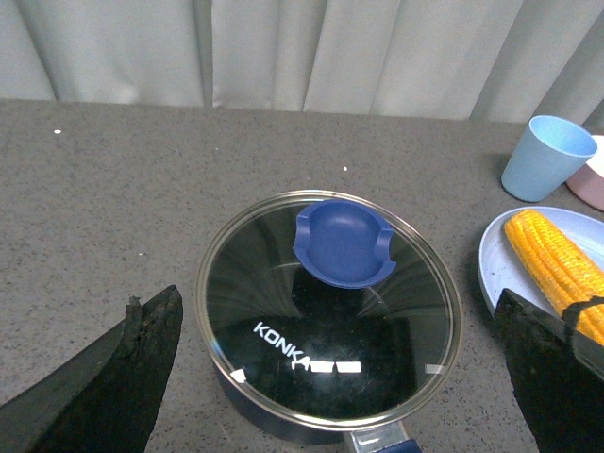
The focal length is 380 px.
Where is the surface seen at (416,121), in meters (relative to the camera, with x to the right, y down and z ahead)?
(0.171, -0.165, 0.556)

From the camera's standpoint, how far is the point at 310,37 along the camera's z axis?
461 millimetres

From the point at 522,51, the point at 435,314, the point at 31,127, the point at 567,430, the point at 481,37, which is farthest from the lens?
the point at 522,51

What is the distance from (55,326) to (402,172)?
39.6 cm

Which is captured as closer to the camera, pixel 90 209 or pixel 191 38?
pixel 90 209

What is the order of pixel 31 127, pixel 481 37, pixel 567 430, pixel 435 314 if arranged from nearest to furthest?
pixel 567 430 → pixel 435 314 → pixel 31 127 → pixel 481 37

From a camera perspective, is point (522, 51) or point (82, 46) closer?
point (82, 46)

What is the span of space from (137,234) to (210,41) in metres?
0.255

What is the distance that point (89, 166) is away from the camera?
40.5 centimetres

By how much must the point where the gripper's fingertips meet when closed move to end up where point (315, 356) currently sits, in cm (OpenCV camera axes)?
(-0.2, 5.3, 11.5)

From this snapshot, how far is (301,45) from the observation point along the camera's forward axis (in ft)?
1.536

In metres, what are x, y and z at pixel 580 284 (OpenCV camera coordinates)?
(0.241, 0.044, 0.321)

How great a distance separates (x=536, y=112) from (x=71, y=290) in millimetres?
691

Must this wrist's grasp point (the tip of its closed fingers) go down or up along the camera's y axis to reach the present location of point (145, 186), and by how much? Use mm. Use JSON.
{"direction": "up", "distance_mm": 68}

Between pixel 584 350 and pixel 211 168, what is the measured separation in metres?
0.401

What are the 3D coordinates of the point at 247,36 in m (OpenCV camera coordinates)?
(-0.062, -0.228, 0.434)

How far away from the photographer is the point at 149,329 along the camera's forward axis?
0.081 meters

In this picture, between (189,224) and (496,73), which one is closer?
(189,224)

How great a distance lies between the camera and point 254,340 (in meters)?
0.215

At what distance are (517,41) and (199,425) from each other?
0.594 meters

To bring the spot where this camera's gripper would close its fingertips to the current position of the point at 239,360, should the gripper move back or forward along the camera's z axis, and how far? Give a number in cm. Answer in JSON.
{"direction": "forward", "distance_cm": 10.3}

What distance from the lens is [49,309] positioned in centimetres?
29.6

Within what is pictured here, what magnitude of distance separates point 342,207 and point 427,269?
88mm

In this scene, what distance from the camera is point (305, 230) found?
0.683 ft

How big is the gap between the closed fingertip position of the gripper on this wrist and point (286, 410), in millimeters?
116

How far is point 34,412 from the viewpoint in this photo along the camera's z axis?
6.0 centimetres

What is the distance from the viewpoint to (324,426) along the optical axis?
7.42 inches
